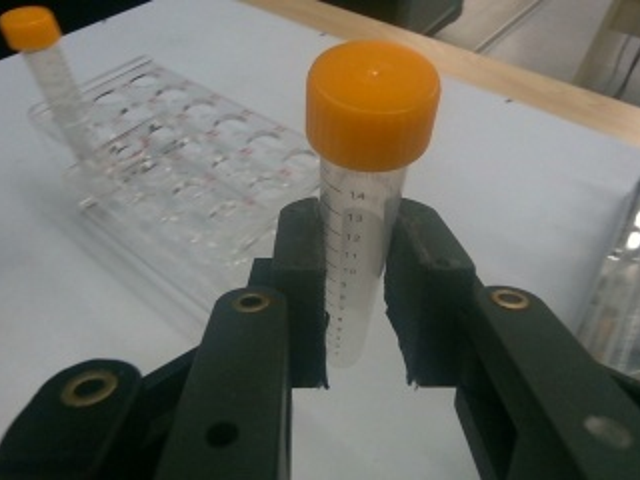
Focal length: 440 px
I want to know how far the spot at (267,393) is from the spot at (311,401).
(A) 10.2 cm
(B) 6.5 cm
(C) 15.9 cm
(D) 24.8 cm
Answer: C
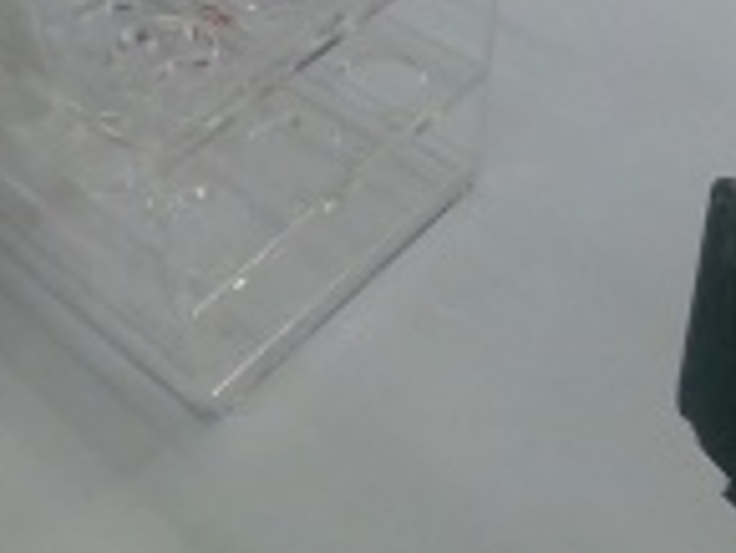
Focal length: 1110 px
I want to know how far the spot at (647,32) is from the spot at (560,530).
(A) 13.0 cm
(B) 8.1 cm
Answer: A
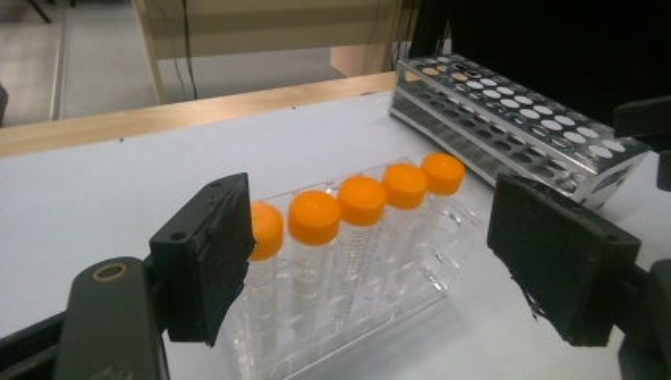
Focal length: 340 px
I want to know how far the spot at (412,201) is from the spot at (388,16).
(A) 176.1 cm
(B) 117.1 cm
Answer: A
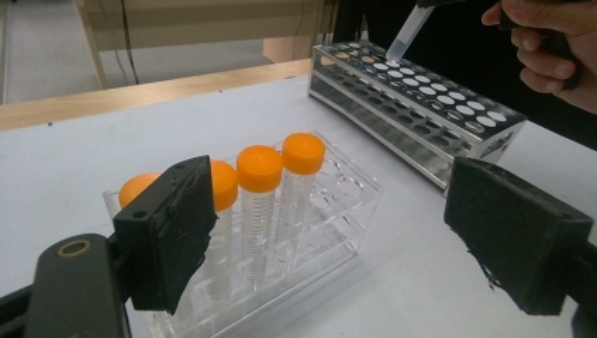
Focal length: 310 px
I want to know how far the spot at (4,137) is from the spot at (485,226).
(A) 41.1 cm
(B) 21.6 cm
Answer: A
